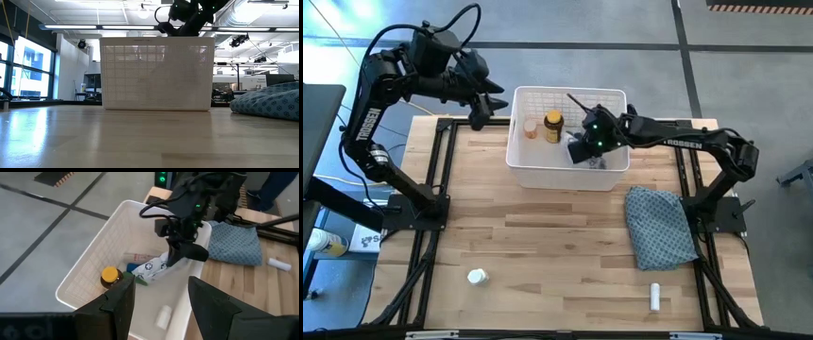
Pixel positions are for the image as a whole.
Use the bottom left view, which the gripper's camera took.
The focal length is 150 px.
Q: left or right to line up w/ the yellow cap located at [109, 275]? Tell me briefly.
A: Left, I think.
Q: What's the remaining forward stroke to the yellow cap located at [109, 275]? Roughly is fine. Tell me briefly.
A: 31cm ahead.
